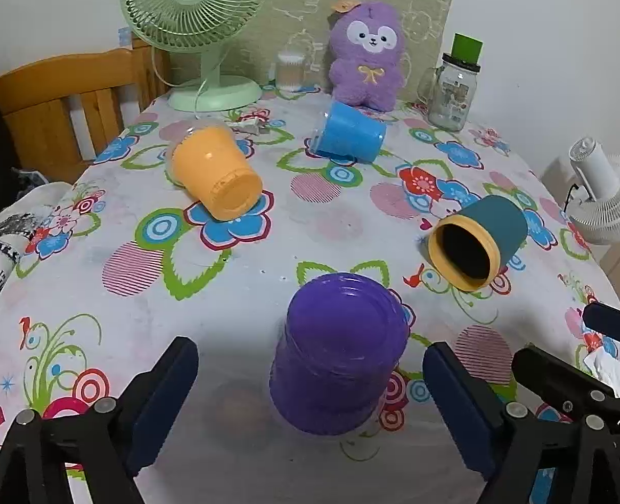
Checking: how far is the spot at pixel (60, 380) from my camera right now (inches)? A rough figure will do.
Around 6 in.
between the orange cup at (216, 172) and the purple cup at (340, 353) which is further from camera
The orange cup.
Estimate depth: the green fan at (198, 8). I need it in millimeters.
Around 309 mm.
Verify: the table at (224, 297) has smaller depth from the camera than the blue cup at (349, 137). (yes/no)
Yes.
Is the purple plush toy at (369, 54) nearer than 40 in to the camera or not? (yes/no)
Yes.
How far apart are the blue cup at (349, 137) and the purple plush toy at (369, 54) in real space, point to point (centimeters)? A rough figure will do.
Around 25 cm.
